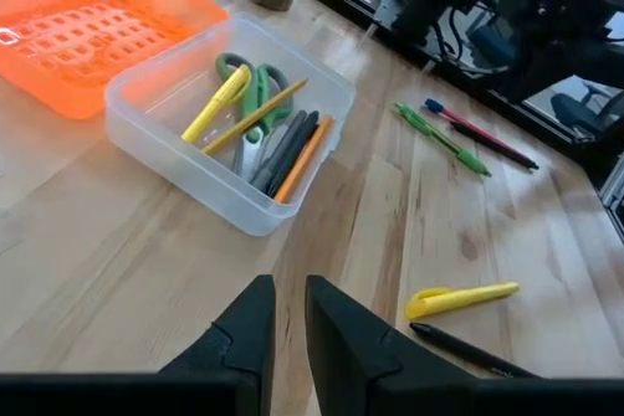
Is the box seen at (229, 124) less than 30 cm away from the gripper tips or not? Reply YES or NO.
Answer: YES
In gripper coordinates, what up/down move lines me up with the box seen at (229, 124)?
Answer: up: 2.3 cm
